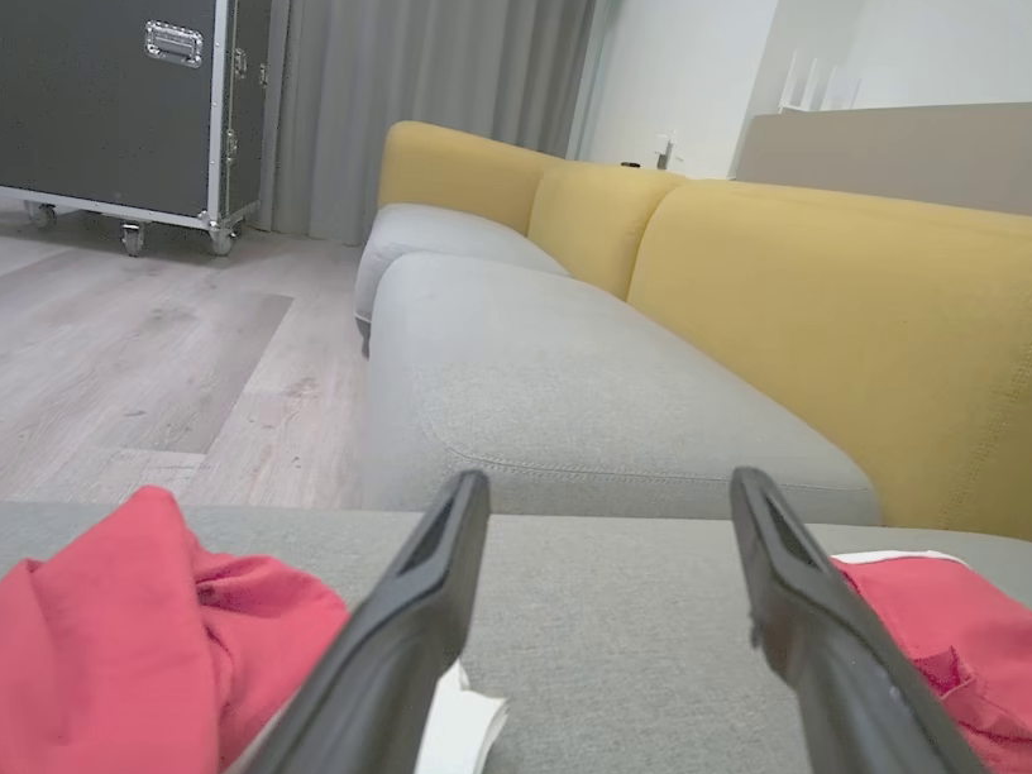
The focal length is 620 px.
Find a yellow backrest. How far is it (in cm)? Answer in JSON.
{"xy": [966, 334], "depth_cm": 70.7}
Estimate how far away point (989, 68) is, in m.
1.328
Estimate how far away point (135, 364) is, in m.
1.293
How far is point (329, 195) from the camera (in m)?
3.079
